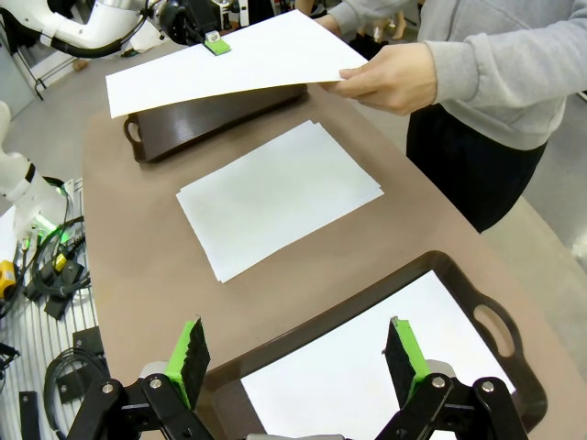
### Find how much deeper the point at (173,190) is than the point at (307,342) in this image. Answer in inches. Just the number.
6.9

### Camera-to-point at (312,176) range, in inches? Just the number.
21.8

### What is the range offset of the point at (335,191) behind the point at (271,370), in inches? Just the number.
5.6

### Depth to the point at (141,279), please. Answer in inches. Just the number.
19.4

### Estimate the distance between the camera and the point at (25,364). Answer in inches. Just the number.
22.2

